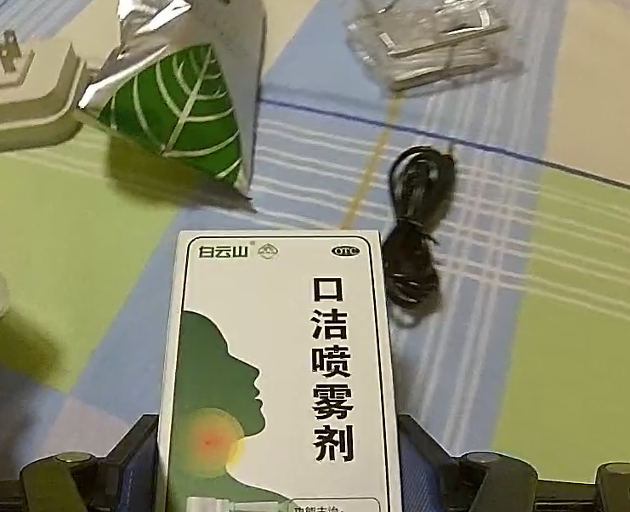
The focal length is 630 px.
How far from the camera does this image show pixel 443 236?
0.852ft

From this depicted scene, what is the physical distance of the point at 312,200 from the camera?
273mm

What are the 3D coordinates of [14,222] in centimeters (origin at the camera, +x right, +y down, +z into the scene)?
(-13.8, -1.6, 26.9)

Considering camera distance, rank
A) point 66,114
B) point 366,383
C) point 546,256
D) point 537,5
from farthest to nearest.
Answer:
1. point 537,5
2. point 66,114
3. point 546,256
4. point 366,383

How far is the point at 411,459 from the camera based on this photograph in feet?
0.385

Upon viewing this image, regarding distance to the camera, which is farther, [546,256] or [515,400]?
[546,256]

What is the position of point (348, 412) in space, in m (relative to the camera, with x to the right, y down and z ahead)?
(0.007, 0.033, 0.131)

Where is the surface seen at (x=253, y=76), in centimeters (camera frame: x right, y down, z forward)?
(-3.0, -9.1, 31.4)

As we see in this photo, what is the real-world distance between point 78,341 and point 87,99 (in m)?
0.100

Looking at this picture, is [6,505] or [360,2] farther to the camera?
[360,2]

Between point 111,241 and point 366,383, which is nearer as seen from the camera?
point 366,383

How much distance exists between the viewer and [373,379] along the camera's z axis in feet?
0.443

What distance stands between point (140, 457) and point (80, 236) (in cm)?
17.1

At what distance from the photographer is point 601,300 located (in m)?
0.239

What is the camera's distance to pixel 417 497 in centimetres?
11.1

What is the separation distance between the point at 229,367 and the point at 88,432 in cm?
10.1

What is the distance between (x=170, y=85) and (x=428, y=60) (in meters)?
0.129

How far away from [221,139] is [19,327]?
11.7cm

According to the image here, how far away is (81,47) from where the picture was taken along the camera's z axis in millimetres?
352

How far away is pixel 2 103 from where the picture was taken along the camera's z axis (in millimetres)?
281

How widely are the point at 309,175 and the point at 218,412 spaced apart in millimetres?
167

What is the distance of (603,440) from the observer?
0.667ft

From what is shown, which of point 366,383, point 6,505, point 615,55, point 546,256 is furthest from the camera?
point 615,55
